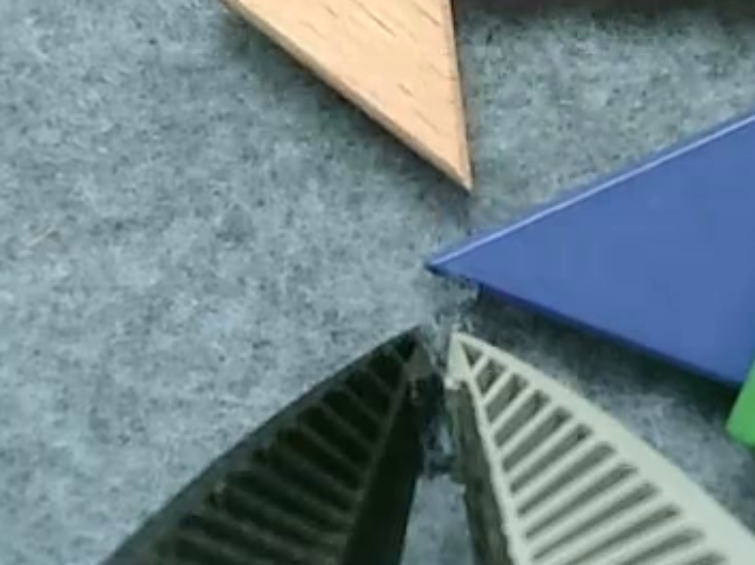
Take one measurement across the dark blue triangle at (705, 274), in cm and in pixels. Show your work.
Actual size ≈ 3.0 cm
Edge pixels: (652, 156), (748, 367)
Size in the image = √((748 - 652)² + (367 - 156)²) = 232 px
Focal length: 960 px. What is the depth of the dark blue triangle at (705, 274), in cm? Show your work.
Distance from the camera = focal length × actual size / size in the image = 960 × 3.0 / 232 = 12.4 cm
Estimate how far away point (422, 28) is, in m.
0.133
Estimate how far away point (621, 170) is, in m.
0.128
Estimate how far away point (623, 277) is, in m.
0.126
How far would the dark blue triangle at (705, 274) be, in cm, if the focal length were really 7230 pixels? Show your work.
Distance from the camera = focal length × actual size / size in the image = 7230 × 3.0 / 232 = 93.5 cm
